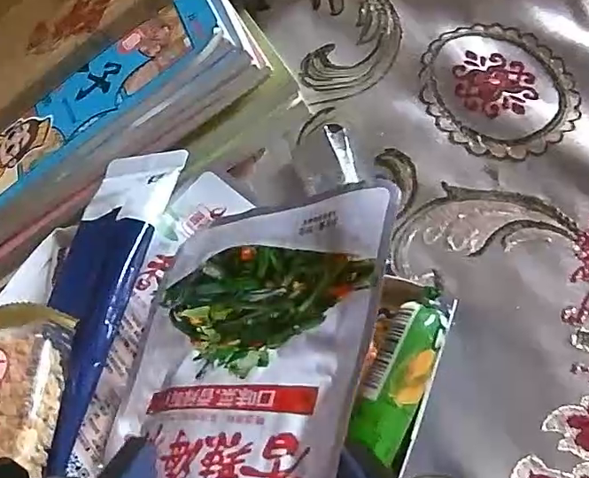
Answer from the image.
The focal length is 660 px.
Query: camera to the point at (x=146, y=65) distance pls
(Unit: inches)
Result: 11.9 inches.
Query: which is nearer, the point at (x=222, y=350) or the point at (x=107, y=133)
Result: The point at (x=222, y=350).
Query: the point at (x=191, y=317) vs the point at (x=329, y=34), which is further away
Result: The point at (x=329, y=34).
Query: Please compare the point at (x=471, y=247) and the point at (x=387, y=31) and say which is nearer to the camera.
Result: The point at (x=471, y=247).
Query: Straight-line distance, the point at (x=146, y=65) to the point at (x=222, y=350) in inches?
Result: 6.4 inches.
